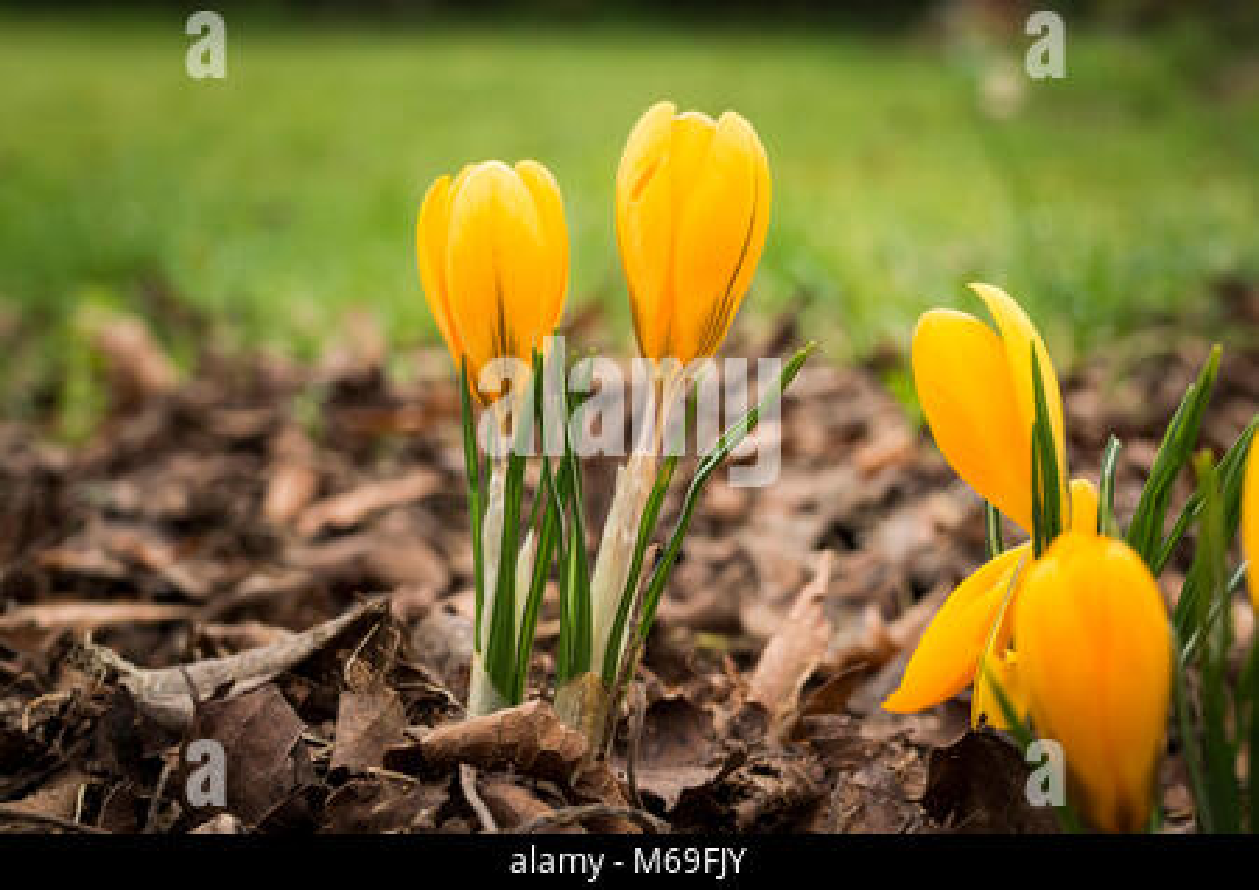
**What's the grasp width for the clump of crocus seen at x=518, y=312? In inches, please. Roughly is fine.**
2 inches

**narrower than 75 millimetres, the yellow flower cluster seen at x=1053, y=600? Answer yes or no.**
Yes

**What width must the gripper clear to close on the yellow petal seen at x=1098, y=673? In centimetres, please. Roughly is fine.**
2 centimetres

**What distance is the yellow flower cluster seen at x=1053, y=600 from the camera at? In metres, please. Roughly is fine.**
0.29 metres

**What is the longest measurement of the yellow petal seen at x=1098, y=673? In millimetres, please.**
42 millimetres

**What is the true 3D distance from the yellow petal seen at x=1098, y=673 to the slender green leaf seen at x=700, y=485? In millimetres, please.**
77 millimetres

